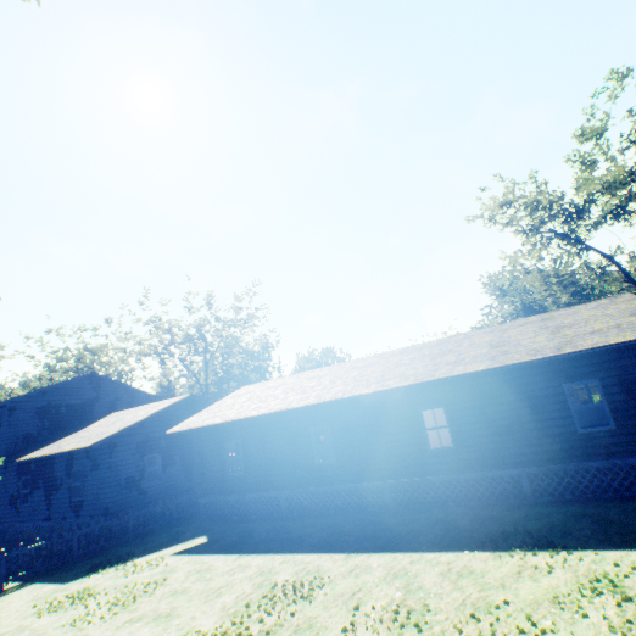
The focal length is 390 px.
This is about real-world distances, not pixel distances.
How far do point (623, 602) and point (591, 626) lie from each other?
38.9 inches

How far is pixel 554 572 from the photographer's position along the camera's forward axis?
802 cm

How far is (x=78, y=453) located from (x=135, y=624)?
14.7m

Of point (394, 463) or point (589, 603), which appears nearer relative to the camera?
point (589, 603)

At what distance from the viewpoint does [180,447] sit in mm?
23863

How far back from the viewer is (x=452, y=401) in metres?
14.6

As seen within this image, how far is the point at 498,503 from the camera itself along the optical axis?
13437mm

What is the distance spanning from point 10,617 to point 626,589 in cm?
1524

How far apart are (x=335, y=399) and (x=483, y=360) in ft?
18.9

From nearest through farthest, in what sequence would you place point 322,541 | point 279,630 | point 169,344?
1. point 279,630
2. point 322,541
3. point 169,344

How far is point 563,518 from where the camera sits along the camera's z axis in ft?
35.9

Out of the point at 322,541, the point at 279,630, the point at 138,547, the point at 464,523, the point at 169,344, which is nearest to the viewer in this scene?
the point at 279,630

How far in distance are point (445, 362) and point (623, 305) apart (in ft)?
23.7

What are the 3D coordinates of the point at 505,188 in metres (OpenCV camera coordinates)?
(16.52, -11.39, 33.69)

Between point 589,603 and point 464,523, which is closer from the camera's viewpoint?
point 589,603

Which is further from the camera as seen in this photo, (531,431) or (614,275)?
(614,275)

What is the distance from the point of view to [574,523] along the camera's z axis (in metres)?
10.4

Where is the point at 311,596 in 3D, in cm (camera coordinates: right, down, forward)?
(-14, 627, 890)

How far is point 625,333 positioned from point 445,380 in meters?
5.62

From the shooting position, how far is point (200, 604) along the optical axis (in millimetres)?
9727

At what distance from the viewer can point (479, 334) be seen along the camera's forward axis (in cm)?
1812

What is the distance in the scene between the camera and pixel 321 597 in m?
8.88

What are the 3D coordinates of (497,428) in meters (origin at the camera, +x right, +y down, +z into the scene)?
(6.38, 3.91, 13.71)
